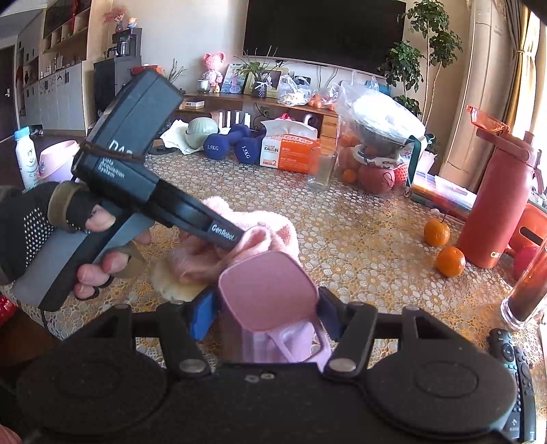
From the look of it, the spot at (319, 389) is 4.9 cm from the camera.
The picture puts the spot at (115, 125) at a depth of 11.6 cm.
The actual distance between the spot at (85, 106) and the spot at (356, 273) is close to 333.5 cm.
Between the spot at (435, 106) and the spot at (119, 267), the more distant from the lens is the spot at (435, 106).
The depth of the spot at (424, 270) is 32.9 cm.
The segment joining the spot at (119, 267) and the spot at (424, 270) has a length of 38.4 cm.
